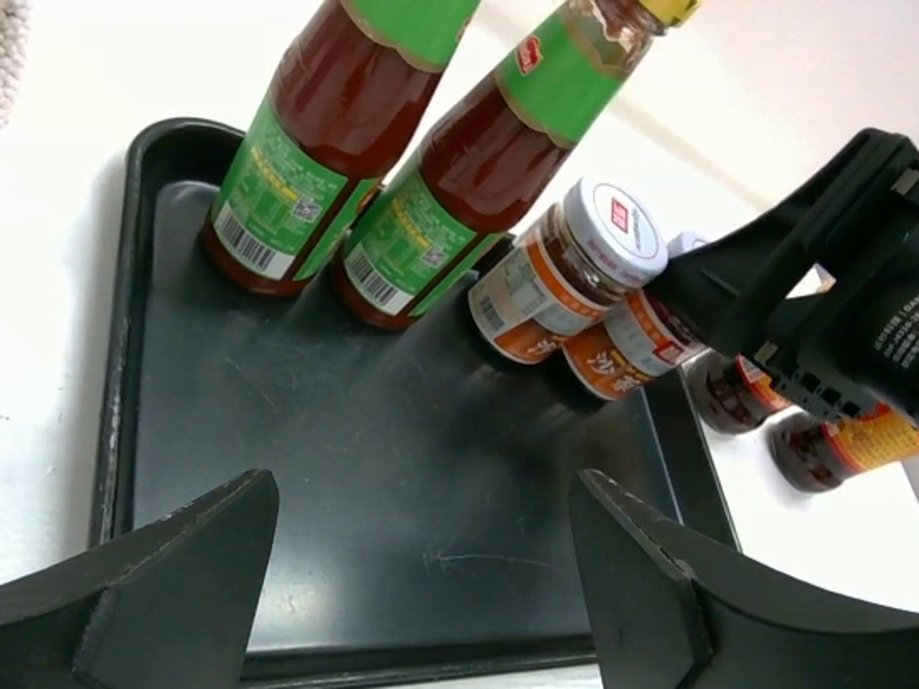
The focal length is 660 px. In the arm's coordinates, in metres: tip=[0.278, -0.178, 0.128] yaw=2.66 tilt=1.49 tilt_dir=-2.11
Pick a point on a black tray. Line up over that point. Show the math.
Black tray: at (168, 385)
Spot straight below the gripper: (237, 612)
Error right in the image ≈ -0.042 m
Error up in the image ≈ 0.078 m
Image right, in the arm's axes = (cos(yaw), sin(yaw)) = (cos(2.66), sin(2.66)) = (-0.886, 0.463)
Image up, in the arm's axes = (-sin(yaw), cos(yaw)) = (-0.463, -0.886)
Move = error right · image right + error up · image up = -0.042 · (-0.886, 0.463) + 0.078 · (-0.463, -0.886) = (0.001, -0.089) m
Goal = tip + move = (0.278, -0.178) + (0.001, -0.089) = (0.279, -0.267) m
Distance to move = √(0.001² + (-0.089)²) = 0.089 m
Already lined up (within 0.02 m)? 0.089 ≥ 0.02, so no
